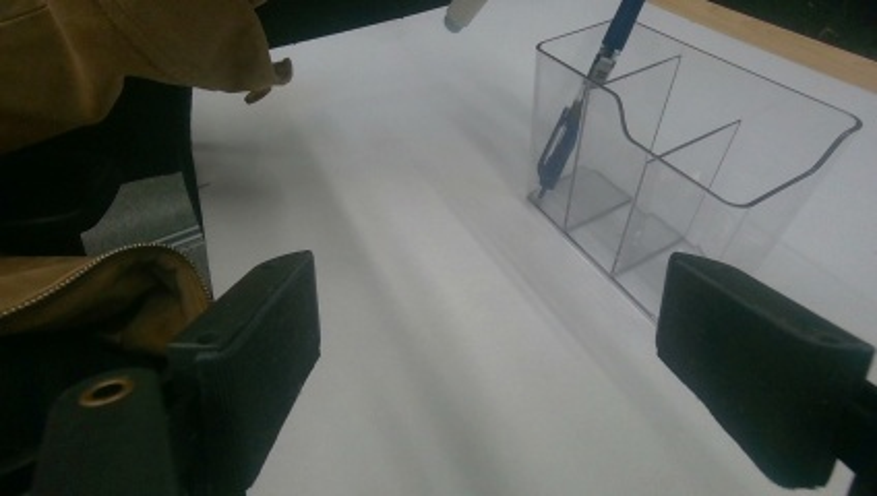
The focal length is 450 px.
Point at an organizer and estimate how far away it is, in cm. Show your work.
Pixel: (704, 149)
Opposite edges: (616, 279), (711, 57)
Span in pixels = √((711 − 616)² + (279 − 57)²) = 241 px
Real span ≈ 11.6 cm
Depth = focal length × real span / span in pixels = 450 × 11.6 / 241 = 21.7 cm
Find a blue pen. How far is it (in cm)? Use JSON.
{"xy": [565, 137], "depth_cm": 23.2}
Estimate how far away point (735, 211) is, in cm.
16.4
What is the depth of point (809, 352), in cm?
6.2
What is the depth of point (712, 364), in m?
0.080
